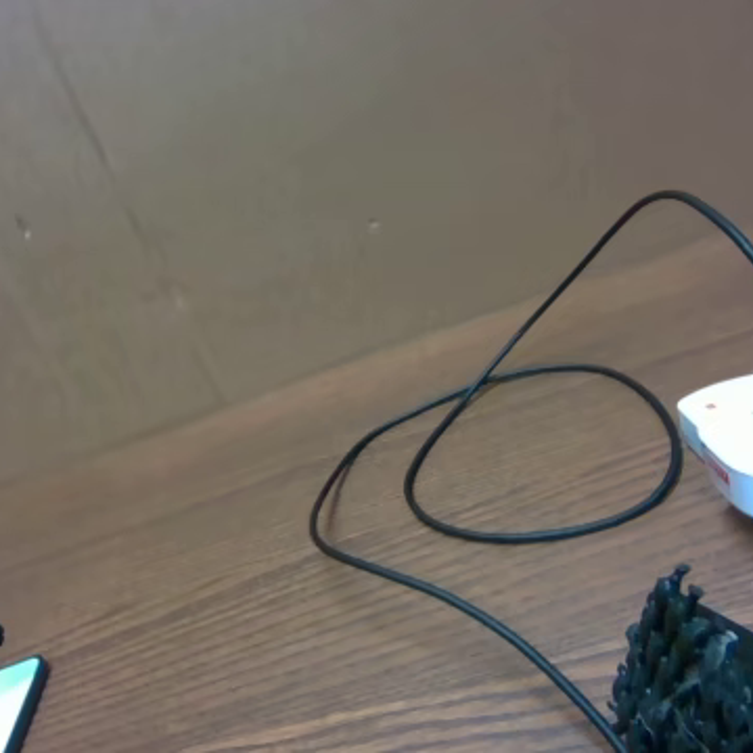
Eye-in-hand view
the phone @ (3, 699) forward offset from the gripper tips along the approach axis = 209 mm
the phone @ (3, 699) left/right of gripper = left
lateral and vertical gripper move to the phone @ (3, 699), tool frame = 183 mm left; 269 mm down
